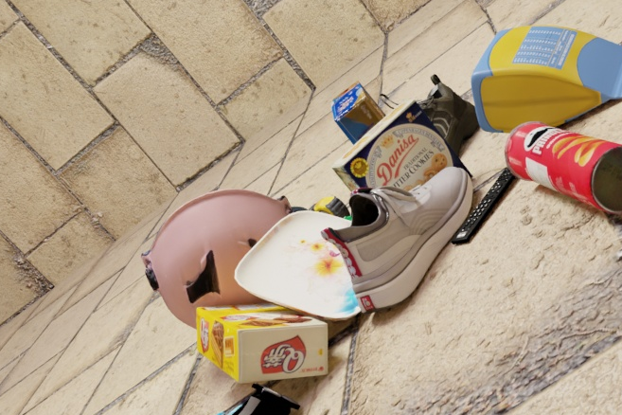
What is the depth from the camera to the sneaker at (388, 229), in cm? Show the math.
Edges: (343, 262), (474, 193)
Real size parallel to the image plane ≈ 18.6 cm
Size in the image = √((474 - 343)² + (262 - 193)²) = 148 px
Focal length ≈ 870 px
Distance from the camera = focal length × real size / size in the image = 870 × 18.6 / 148 = 109.3 cm
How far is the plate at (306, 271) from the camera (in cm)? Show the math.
Edges: (234, 276), (351, 276)
Real size parallel to the image plane ≈ 15.3 cm
Size in the image = 351 - 234 = 117 px
Distance from the camera = focal length × real size / size in the image = 870 × 15.3 / 117 = 113.8 cm
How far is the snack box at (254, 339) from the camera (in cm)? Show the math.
Edges: (196, 342), (329, 337)
Real size parallel to the image plane ≈ 16.5 cm
Size in the image = √((329 - 196)² + (342 - 337)²) = 133 px
Distance from the camera = focal length × real size / size in the image = 870 × 16.5 / 133 = 107.9 cm
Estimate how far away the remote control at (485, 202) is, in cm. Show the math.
Edges: (511, 171), (455, 244)
Real size parallel to the image plane ≈ 11.6 cm
Size in the image = √((511 - 455)² + (244 - 171)²) = 92 px
Distance from the camera = focal length × real size / size in the image = 870 × 11.6 / 92 = 109.7 cm
